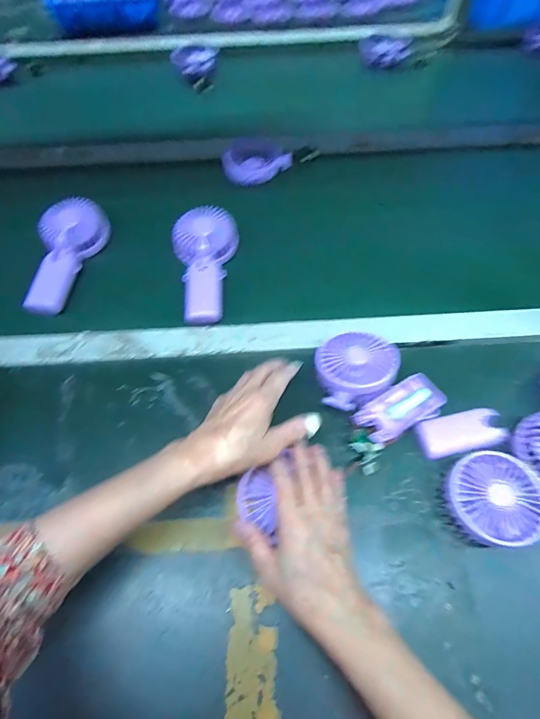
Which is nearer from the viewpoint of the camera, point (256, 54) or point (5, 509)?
point (5, 509)

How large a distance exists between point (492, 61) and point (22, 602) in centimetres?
138.9

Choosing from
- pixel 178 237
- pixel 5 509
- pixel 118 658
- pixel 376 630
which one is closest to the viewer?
pixel 376 630

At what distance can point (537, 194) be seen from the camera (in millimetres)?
711

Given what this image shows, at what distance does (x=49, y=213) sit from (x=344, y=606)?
0.626 m

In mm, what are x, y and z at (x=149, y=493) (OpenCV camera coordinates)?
(-98, 109, 316)

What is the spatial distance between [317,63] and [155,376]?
0.857m

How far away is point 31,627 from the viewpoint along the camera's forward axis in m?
0.302

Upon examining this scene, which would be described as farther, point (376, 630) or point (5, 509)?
point (5, 509)

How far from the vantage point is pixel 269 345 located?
1.654 ft

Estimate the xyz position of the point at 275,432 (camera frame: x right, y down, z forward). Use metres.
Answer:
(0.005, 0.069, 0.365)

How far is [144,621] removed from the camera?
37.0 cm

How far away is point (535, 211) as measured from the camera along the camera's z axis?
707 millimetres

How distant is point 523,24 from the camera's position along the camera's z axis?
938 mm

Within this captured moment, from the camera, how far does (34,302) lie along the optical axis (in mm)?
536

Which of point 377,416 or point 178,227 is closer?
point 377,416

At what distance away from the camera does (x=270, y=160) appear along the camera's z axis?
66.2 centimetres

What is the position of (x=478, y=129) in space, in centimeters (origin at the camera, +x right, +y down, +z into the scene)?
(38.8, -42.7, 72.4)

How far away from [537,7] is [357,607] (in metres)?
1.316

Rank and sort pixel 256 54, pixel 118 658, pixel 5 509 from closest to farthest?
1. pixel 118 658
2. pixel 5 509
3. pixel 256 54

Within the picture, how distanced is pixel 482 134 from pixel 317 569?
0.802 meters

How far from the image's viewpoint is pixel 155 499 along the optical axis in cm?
31.7

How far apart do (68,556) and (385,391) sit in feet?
1.131
